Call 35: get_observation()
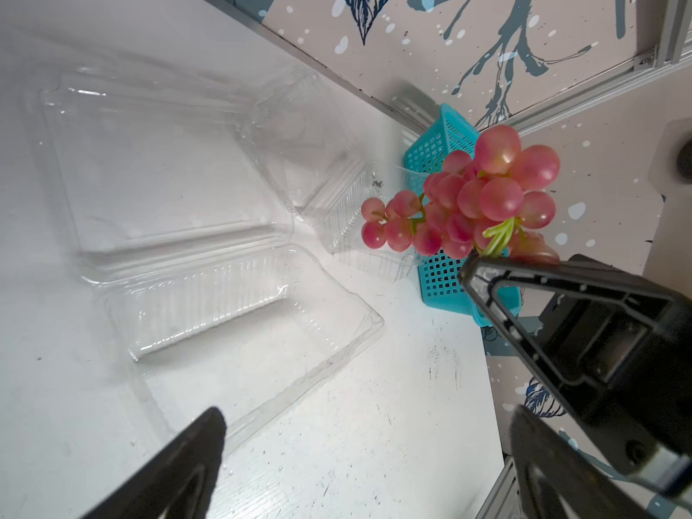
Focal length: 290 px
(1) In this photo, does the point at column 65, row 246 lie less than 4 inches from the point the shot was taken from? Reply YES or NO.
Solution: NO
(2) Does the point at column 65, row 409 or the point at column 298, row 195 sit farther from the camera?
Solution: The point at column 298, row 195
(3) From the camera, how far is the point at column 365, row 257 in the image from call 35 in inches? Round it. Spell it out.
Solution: Seventeen inches
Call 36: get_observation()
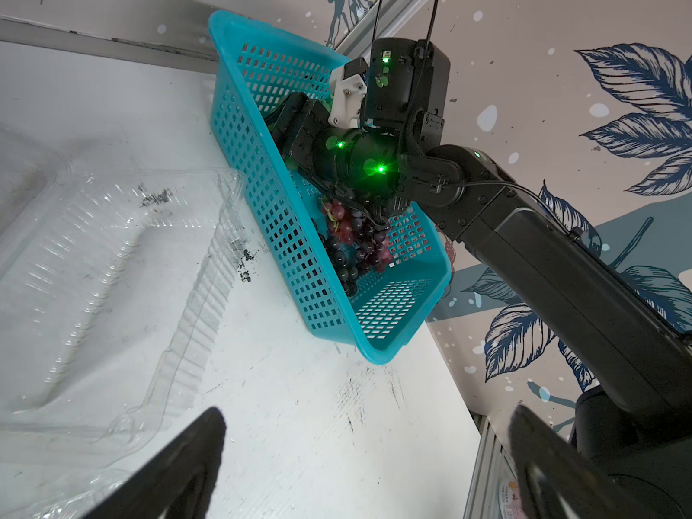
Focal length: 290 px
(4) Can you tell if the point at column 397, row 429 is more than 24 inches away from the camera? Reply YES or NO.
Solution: NO
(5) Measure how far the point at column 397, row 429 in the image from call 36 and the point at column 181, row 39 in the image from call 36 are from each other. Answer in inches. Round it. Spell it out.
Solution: Twenty-two inches
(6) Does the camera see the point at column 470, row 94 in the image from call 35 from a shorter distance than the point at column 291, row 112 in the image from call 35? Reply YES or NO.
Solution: NO
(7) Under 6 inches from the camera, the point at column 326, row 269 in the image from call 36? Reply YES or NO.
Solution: NO
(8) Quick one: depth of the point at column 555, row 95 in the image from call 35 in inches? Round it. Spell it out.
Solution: Twenty-four inches
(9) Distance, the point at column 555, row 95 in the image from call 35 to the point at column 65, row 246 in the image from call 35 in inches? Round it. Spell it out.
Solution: Thirty-two inches
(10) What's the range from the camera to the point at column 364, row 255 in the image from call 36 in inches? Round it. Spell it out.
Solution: Seventeen inches
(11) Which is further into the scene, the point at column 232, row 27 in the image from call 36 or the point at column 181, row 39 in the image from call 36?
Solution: The point at column 181, row 39 in the image from call 36
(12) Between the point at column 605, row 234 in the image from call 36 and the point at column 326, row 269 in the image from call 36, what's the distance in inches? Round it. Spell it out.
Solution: Sixteen inches
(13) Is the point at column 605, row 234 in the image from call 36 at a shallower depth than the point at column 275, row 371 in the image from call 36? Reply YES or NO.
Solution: NO
